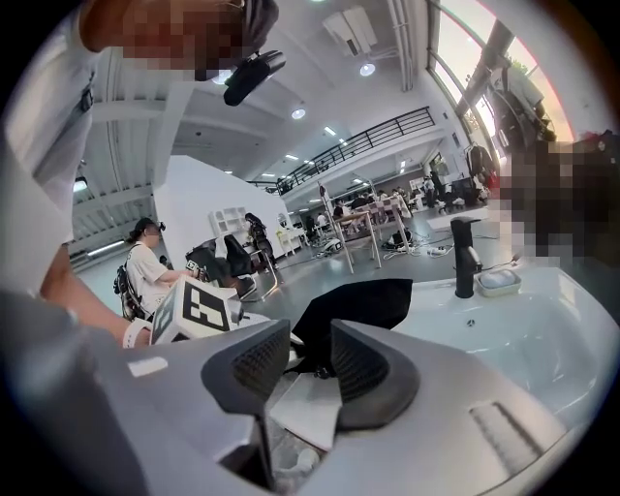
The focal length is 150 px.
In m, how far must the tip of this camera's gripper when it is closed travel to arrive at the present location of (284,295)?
1.911

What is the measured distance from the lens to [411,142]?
13.202ft

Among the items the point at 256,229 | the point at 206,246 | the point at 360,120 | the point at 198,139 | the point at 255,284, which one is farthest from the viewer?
the point at 360,120

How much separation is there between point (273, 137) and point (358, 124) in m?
3.767

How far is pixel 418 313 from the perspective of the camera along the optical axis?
10.63 inches

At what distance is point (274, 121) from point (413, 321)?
7.508 metres

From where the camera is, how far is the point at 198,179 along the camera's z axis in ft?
9.654

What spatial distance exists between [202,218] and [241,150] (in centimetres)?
485.9

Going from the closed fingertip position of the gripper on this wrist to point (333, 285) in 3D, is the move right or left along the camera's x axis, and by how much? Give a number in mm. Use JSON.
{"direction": "right", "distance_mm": 286}

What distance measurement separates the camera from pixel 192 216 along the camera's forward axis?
105.60 inches

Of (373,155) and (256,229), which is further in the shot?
(373,155)

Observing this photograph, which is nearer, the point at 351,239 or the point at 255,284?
the point at 351,239

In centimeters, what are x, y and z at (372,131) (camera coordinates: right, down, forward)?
(251.3, -464.1, 470.9)

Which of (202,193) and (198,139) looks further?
(198,139)

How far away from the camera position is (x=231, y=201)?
3633 millimetres

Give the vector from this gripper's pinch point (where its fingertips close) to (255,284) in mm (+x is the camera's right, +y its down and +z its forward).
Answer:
(-990, 637, 2422)

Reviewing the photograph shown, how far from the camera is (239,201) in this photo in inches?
151.33

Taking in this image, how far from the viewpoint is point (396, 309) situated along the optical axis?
0.274 m

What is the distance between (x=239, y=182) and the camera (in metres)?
4.003

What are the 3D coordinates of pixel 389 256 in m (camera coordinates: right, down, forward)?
(1.093, 0.132, 1.849)

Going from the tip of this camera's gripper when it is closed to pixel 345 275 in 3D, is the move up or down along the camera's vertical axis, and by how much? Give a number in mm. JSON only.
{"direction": "down", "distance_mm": 318}

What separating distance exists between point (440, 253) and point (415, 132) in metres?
5.397

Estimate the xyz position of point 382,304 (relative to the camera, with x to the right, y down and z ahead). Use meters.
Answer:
(0.158, 0.127, 0.288)

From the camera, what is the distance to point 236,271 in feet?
6.605

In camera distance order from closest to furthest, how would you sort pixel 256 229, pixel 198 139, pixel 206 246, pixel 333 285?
pixel 333 285 < pixel 206 246 < pixel 256 229 < pixel 198 139

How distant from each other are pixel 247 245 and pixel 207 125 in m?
4.927

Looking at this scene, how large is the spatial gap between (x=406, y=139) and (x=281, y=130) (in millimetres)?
5083
